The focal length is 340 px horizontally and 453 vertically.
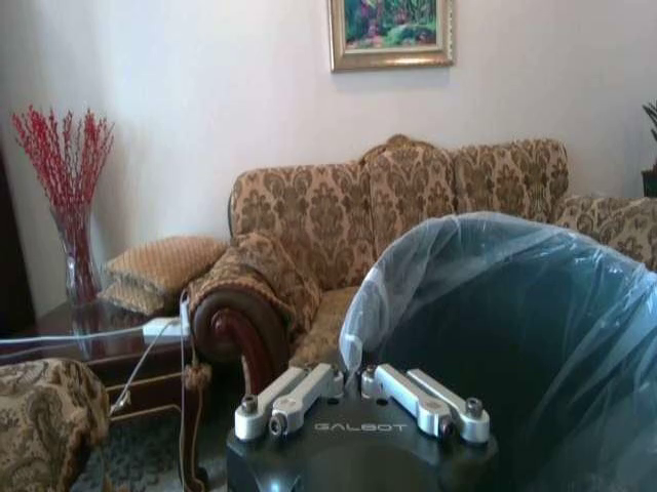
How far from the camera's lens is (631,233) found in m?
1.61

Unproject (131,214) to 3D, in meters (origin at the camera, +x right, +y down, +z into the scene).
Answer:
(-1.165, -0.144, 1.939)

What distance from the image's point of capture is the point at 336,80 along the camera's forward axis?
2.10 m

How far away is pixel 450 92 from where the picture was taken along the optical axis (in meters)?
2.24

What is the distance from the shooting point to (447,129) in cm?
226.4

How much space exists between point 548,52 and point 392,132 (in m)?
1.24

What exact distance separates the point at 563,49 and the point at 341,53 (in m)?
1.63

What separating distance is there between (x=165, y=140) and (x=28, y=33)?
753 mm

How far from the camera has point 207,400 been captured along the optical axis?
1.27m

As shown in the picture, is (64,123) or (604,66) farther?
(604,66)

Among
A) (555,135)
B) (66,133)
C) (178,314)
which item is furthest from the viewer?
(555,135)

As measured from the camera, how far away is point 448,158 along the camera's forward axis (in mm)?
2014

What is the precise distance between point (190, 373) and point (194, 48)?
4.680ft

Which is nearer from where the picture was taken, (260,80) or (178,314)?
(178,314)

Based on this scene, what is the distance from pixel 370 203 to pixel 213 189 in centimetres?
94.6

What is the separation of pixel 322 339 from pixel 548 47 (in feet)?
7.61

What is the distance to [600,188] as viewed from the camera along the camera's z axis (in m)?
2.51

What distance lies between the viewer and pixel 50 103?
71.21 inches

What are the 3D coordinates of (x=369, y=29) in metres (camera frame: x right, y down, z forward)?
(0.237, -1.030, 2.085)

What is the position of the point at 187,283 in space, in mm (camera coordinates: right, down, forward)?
(-668, 124, 1541)

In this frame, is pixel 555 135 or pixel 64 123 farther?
pixel 555 135

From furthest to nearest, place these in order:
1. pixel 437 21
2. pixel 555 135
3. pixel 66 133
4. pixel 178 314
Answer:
pixel 555 135
pixel 437 21
pixel 66 133
pixel 178 314

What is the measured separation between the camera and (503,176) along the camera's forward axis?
6.584 ft
